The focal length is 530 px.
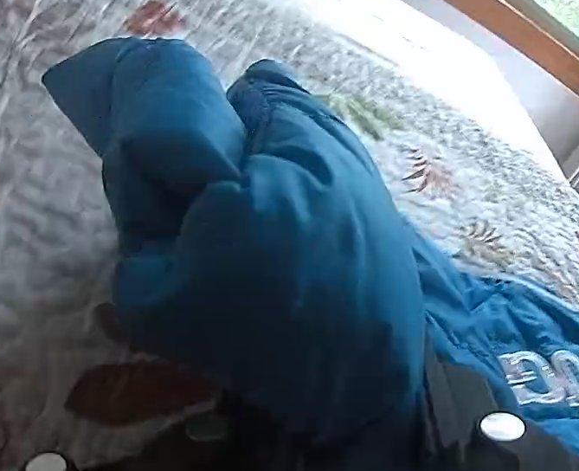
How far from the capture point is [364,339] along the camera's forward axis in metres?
0.078

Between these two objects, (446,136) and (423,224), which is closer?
(423,224)

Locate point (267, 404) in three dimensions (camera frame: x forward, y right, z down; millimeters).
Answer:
(80, -4, 26)

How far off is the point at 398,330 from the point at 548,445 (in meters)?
0.030

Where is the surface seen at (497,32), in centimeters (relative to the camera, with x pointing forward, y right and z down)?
(197.6, 85.2, -84.3)

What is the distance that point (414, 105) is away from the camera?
679 millimetres

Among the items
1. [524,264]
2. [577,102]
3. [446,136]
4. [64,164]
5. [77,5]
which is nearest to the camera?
[64,164]

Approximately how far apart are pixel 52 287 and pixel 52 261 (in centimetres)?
1.6

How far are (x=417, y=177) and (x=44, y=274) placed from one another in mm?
384

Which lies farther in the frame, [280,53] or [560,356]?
[280,53]

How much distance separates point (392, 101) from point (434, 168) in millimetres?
125

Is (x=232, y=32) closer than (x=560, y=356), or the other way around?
(x=560, y=356)

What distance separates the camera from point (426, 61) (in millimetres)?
911

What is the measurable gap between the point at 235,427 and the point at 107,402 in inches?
6.05

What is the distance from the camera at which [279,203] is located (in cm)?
7.5

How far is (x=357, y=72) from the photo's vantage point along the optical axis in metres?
0.657

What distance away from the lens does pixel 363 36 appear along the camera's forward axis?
2.663 feet

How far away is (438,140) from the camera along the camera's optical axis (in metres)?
0.626

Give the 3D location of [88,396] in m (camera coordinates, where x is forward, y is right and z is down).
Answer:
(0.209, -0.087, 0.069)

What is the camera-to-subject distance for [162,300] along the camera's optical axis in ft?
0.244

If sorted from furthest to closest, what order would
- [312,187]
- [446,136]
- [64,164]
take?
[446,136] → [64,164] → [312,187]

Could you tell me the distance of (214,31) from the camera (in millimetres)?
525

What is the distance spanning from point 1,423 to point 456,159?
0.563 m
